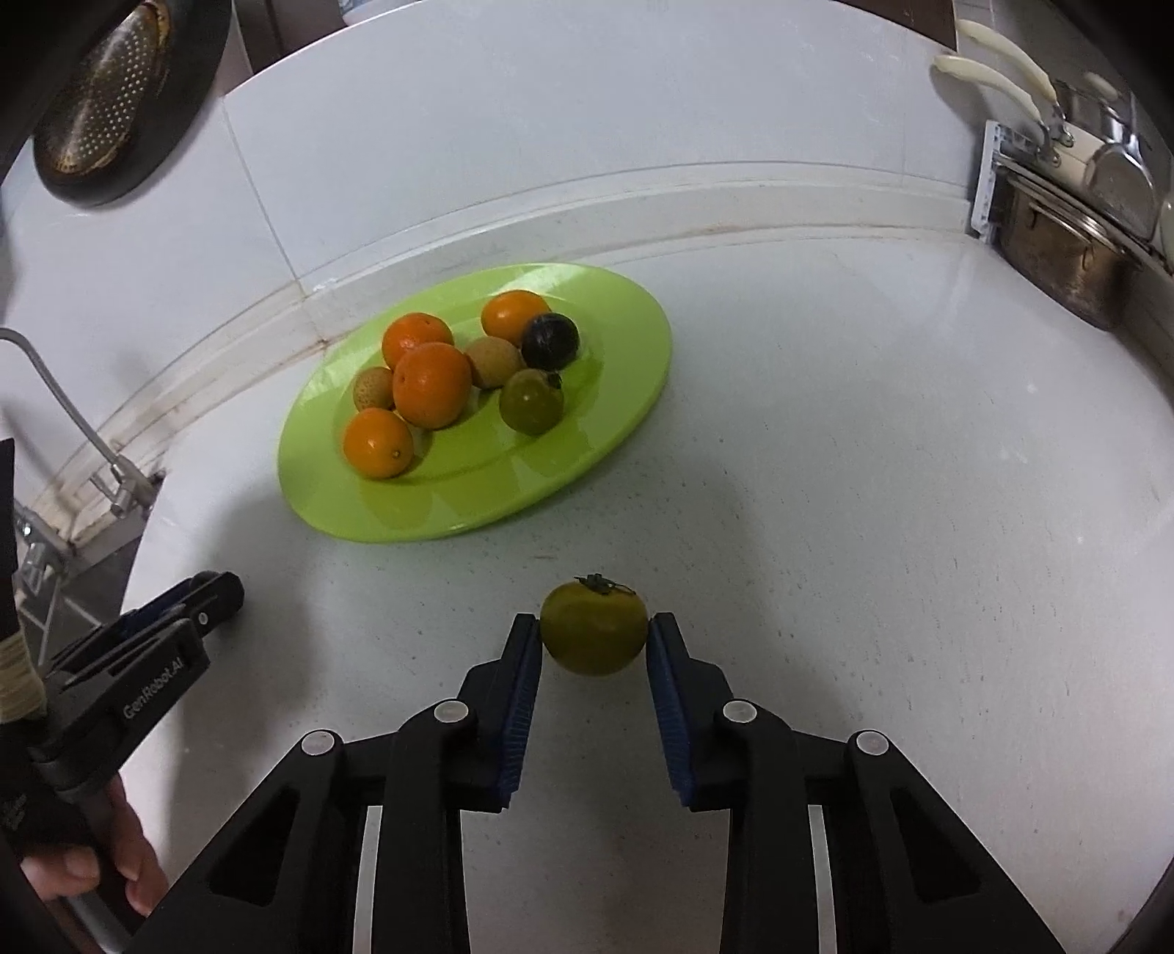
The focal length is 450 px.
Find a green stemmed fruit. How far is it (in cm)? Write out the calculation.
Pixel: (594, 624)
Opposite edges: (543, 603), (642, 649)
Apparent size = √((642 - 543)² + (649 - 603)²) = 109 px
Physical size ≈ 2.9 cm
Depth = focal length · physical size / apparent size = 450 · 2.9 / 109 = 12.0 cm
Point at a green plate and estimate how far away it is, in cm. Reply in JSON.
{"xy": [624, 396], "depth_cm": 18.5}
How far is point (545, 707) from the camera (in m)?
0.132
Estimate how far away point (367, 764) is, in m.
0.066
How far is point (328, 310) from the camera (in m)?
0.291
